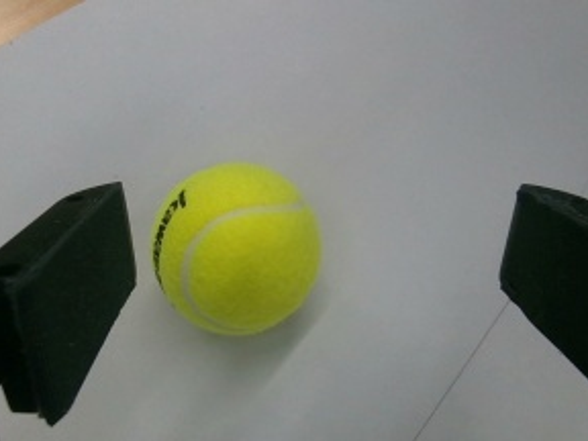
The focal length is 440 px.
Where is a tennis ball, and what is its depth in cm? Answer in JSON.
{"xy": [233, 229], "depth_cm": 14.7}
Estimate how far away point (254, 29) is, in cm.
27.7
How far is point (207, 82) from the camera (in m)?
0.255
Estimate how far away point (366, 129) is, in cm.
25.3
